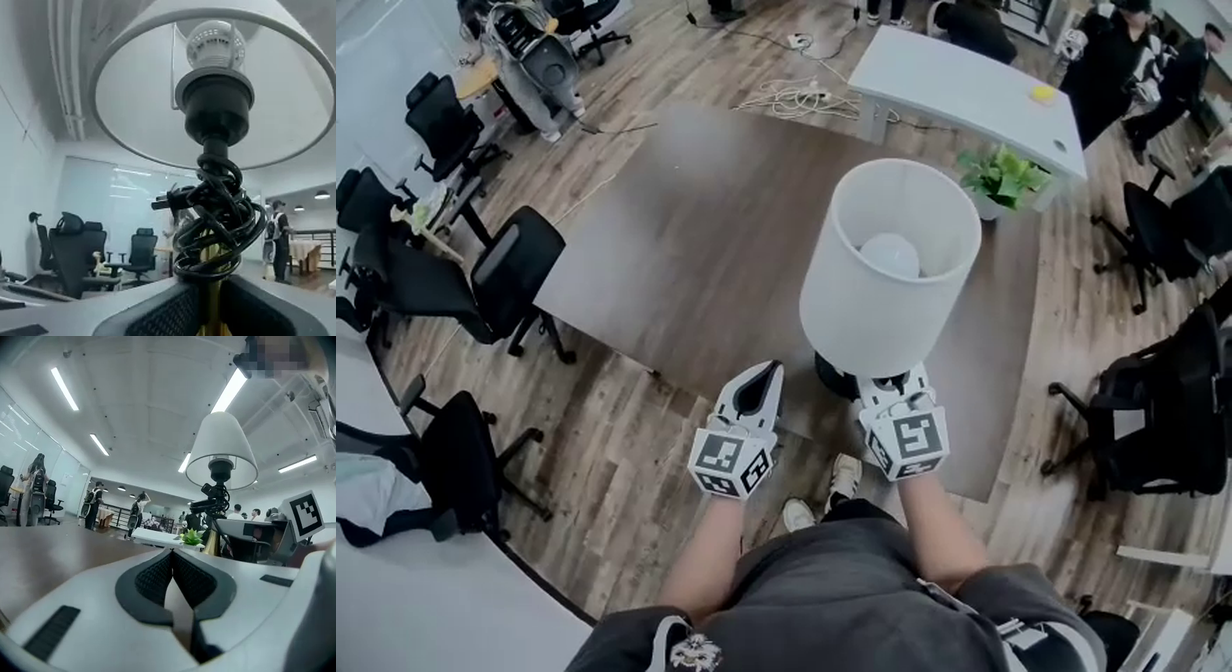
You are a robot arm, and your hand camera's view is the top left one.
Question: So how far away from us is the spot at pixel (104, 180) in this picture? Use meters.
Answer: About 3.821 meters.

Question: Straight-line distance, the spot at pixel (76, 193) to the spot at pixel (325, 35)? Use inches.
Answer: About 198.3 inches.

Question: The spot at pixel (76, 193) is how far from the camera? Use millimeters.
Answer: About 3595 millimeters.

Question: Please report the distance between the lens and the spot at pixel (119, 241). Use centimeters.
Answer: About 353.8 centimeters.

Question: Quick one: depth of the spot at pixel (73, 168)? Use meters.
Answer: About 3.689 meters.

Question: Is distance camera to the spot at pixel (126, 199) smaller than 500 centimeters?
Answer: Yes.

